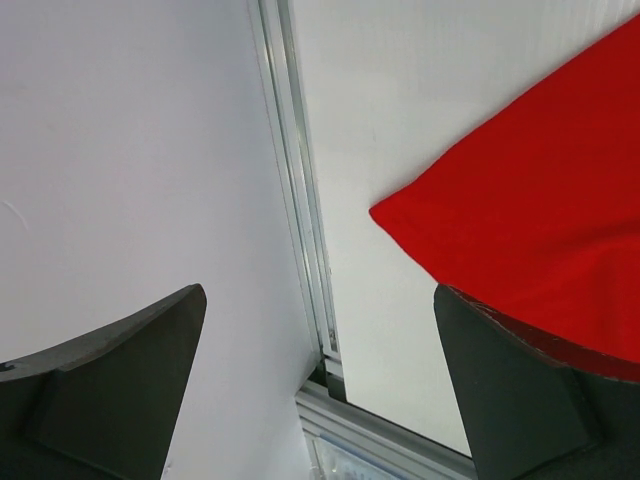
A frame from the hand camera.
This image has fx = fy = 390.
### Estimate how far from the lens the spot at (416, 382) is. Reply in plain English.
I'd say 349 millimeters.

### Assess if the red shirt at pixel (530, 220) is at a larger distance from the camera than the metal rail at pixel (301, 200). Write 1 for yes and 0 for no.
0

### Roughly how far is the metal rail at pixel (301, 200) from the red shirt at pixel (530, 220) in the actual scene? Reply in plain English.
Roughly 181 millimeters.

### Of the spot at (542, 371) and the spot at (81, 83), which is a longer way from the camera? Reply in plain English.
The spot at (81, 83) sits farther back.

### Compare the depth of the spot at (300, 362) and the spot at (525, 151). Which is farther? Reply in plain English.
It's the spot at (300, 362).

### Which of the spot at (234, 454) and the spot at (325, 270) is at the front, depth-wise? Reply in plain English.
The nearer one is the spot at (325, 270).

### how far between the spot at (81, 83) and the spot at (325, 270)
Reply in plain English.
They're about 214 millimeters apart.

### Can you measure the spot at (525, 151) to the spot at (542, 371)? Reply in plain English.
It's about 154 millimeters.

